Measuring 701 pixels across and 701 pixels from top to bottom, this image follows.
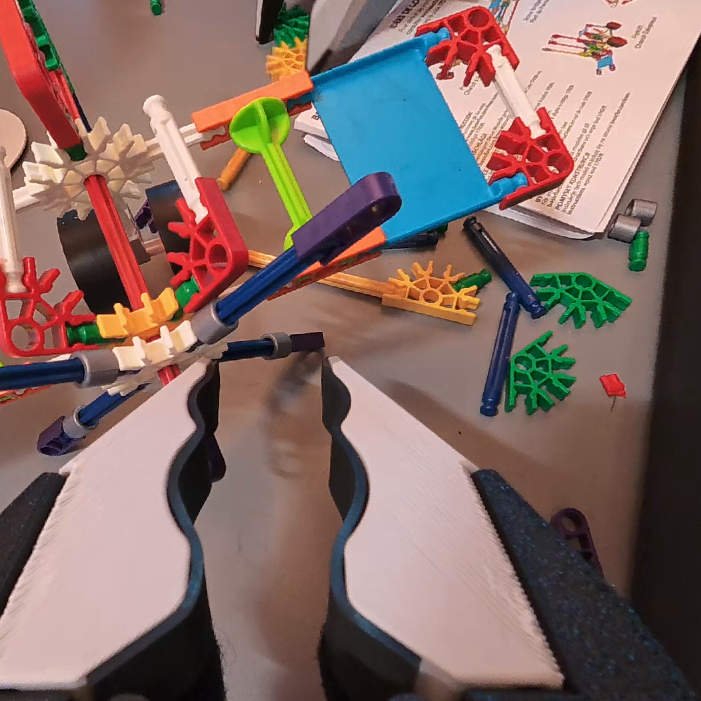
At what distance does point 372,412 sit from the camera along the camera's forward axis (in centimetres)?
11.1

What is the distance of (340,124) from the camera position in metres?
0.178

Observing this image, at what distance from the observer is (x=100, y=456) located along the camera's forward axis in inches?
3.54

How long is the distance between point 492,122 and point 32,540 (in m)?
0.260

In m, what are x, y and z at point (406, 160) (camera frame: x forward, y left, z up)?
(0.177, -0.015, 0.055)

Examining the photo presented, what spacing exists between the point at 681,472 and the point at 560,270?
97 mm

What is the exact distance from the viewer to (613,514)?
0.190 metres

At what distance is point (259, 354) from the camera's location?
7.28 inches

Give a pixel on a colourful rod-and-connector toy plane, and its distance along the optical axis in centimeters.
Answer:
(83, 182), 14.7 centimeters

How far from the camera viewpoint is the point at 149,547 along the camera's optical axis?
0.238 ft

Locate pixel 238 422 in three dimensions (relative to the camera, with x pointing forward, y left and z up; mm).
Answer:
(200, 45, -29)

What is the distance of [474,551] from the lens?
0.078m

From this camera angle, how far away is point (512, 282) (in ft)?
0.775
